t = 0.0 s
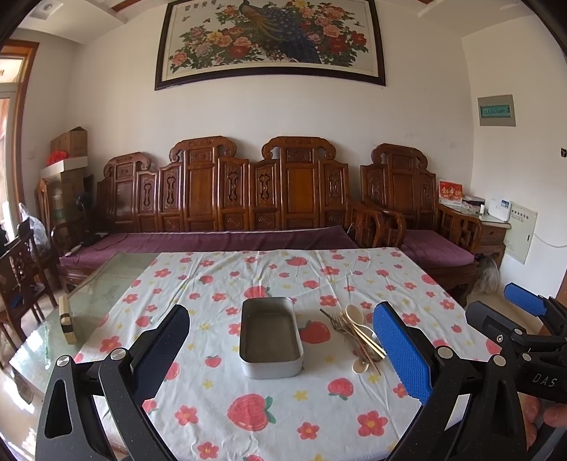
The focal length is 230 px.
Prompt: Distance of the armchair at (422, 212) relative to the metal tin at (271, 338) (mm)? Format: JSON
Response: {"result_mm": 1622}

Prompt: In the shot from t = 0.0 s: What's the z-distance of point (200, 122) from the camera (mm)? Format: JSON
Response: {"result_mm": 1474}

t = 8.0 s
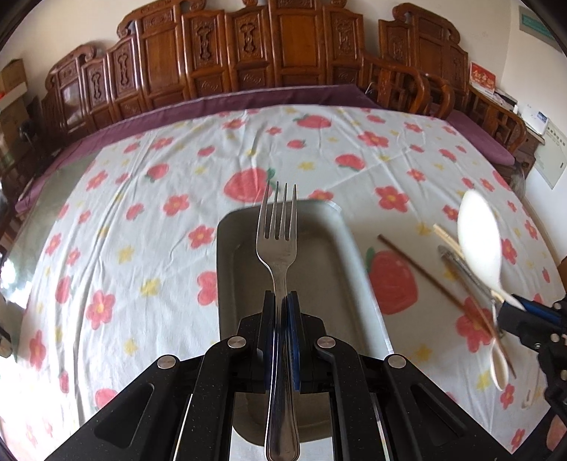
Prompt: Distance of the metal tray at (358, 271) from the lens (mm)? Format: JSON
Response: {"result_mm": 185}

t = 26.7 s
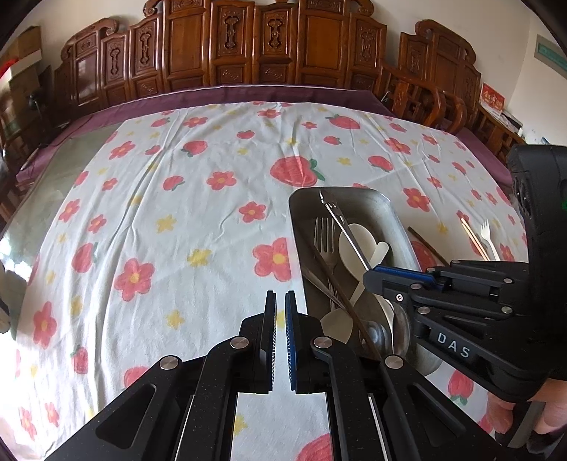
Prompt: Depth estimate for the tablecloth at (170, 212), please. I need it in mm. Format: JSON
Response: {"result_mm": 282}

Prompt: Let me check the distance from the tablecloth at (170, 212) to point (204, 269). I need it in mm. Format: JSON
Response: {"result_mm": 106}

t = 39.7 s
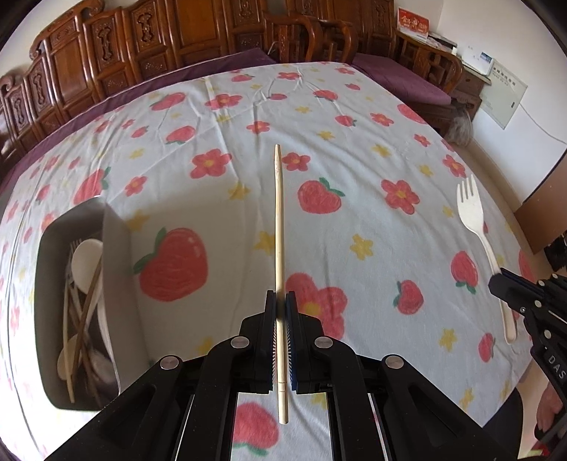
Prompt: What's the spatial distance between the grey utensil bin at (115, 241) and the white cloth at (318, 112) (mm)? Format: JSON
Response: {"result_mm": 347}

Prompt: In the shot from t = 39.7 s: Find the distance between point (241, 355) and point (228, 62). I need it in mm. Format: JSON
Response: {"result_mm": 1066}

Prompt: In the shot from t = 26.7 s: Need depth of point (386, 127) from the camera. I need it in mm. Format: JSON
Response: {"result_mm": 500}

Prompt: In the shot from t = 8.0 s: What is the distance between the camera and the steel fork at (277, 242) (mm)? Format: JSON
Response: {"result_mm": 155}

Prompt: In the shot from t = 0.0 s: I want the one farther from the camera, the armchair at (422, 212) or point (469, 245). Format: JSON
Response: {"result": "armchair at (422, 212)"}

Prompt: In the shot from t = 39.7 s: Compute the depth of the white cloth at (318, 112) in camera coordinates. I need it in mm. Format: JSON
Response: {"result_mm": 344}

